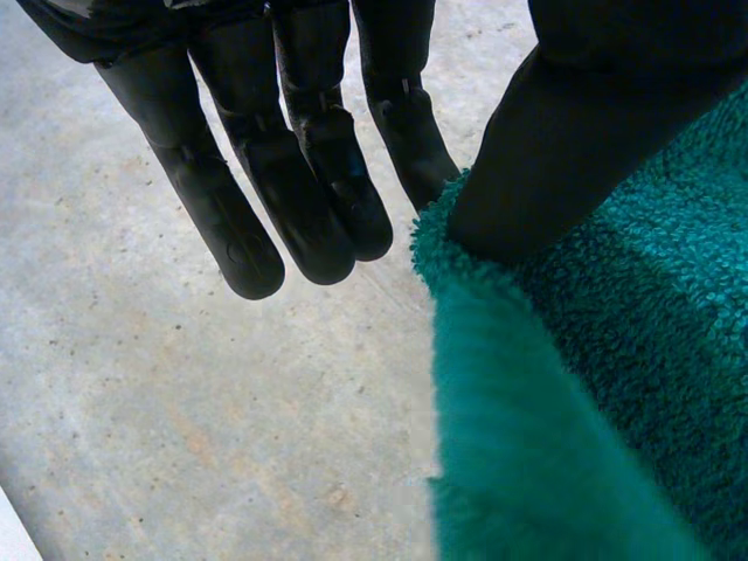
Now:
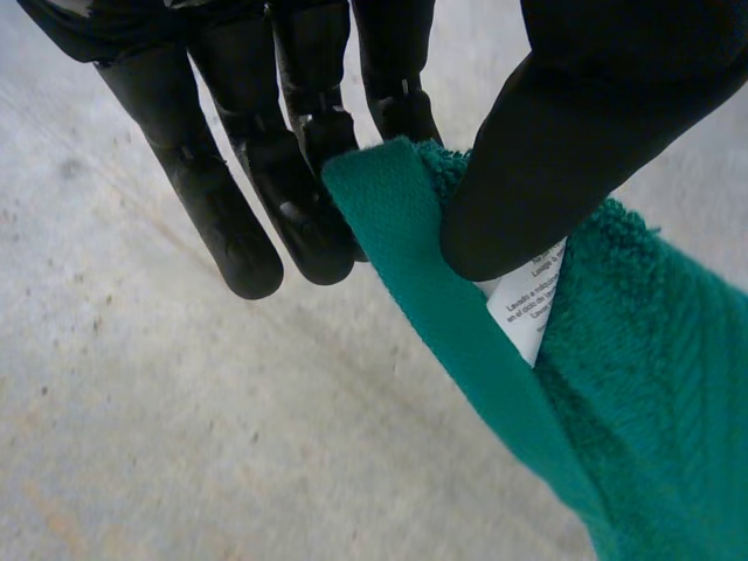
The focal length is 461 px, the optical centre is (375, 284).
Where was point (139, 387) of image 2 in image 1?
[259, 332]
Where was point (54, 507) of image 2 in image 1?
[190, 428]
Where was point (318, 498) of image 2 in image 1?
[416, 451]
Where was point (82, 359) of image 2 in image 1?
[209, 301]
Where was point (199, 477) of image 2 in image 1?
[311, 419]
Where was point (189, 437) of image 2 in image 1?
[303, 383]
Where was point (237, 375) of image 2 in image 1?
[347, 331]
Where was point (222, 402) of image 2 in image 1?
[332, 354]
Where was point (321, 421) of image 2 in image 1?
[423, 382]
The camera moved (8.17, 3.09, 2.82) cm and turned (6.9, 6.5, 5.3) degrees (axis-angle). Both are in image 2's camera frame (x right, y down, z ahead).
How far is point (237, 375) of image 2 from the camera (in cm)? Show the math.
Match in image 1: (347, 331)
Lens distortion: small
With the camera's turn undone = (347, 331) rotated by (-6.9, -6.5, -5.3) degrees = (300, 394)
Disparity in x = 300 − 237 = 63 px
Pixels from centre = 300 − 375 = -75 px
Depth = (focal length × move right − pixels from centre × move ahead) / disparity = (461 × 8.17 − (-75) × 2.82) / 63 = (3766.37 − (-211.5)) / 63 = 3977.87 / 63 = 63.1 cm
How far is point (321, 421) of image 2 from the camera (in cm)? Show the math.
Match in image 1: (423, 382)
Lens distortion: small
With the camera's turn undone = (423, 382) rotated by (-6.9, -6.5, -5.3) degrees = (383, 438)
Disparity in x = 383 − 321 = 62 px
Pixels from centre = 383 − 375 = 8 px
Depth = (focal length × move right − pixels from centre × move ahead) / disparity = (461 × 8.17 − 8 × 2.82) / 62 = (3766.37 − 22.56) / 62 = 3743.81 / 62 = 60.4 cm
